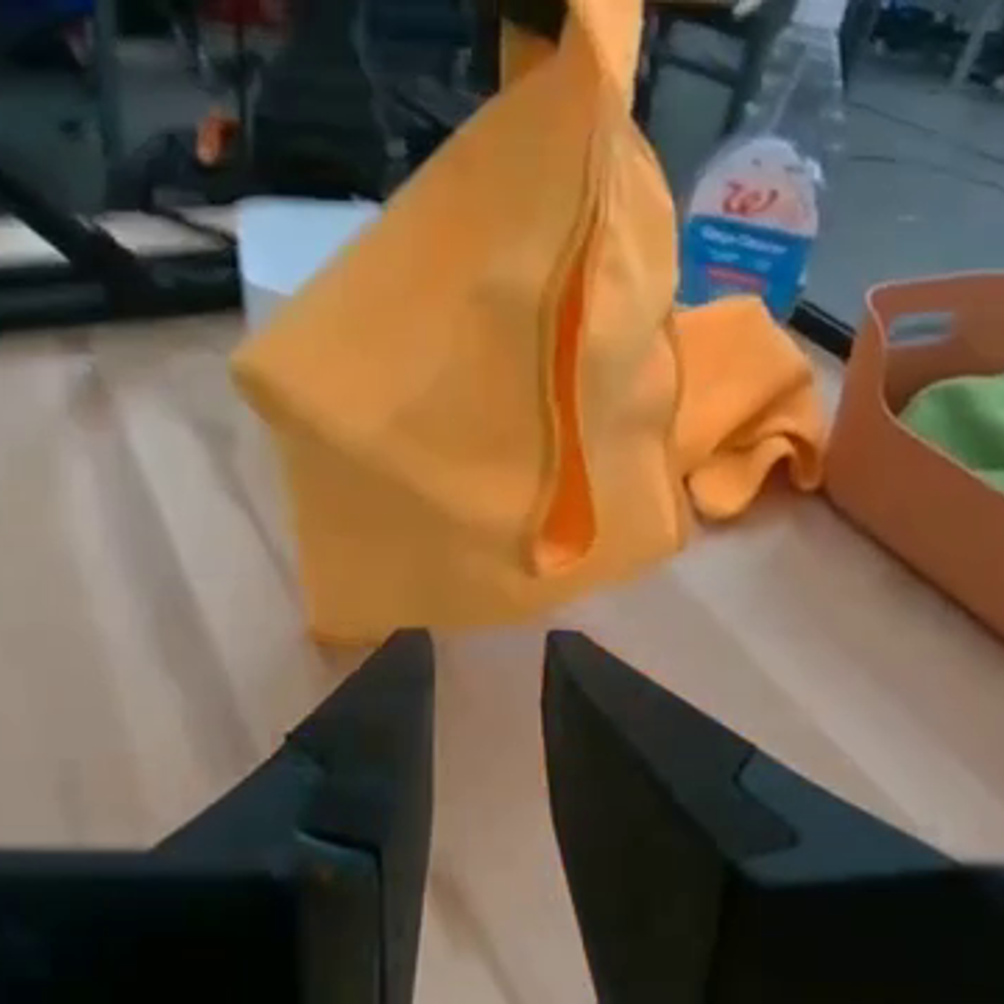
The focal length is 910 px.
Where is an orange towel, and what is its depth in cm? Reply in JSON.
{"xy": [495, 400], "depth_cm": 24.6}
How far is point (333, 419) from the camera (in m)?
0.25
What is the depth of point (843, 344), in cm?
69.5
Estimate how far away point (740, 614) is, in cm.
45.3
